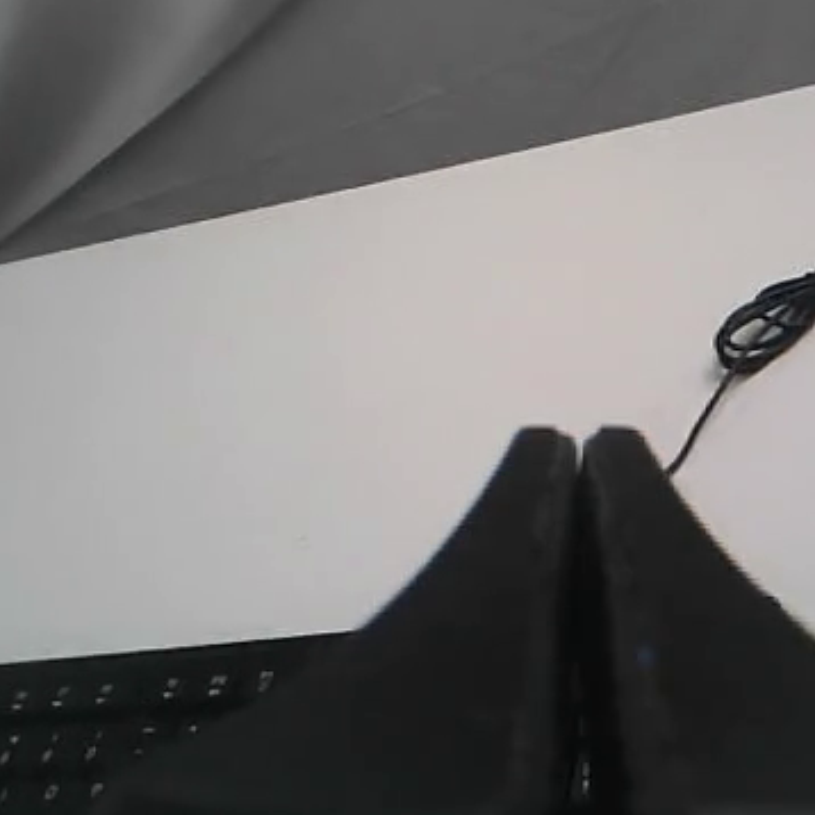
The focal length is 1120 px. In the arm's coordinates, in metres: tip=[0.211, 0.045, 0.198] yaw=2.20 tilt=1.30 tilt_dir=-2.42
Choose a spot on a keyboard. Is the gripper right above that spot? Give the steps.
Keyboard: pixel (5, 752)
Where the gripper would land: below the picture
Error right in the picture ≈ -0.268 m
Error up in the picture ≈ 0.136 m
Picture right, in the arm's axes = (cos(yaw), sin(yaw)) = (cos(2.20), sin(2.20)) = (-0.589, 0.808)
Picture up, in the arm's axes = (-sin(yaw), cos(yaw)) = (-0.808, -0.589)
Move = error right × picture right + error up × picture up = -0.268 × (-0.589, 0.808) + 0.136 × (-0.808, -0.589) = (0.048, -0.297) m
New position = tip + move = (0.211, 0.045) + (0.048, -0.297) = (0.259, -0.252) m
Distance to move = √(0.048² + (-0.297)²) = 0.301 m
Lined up (within 0.02 m)? 0.301 ≥ 0.02, so no
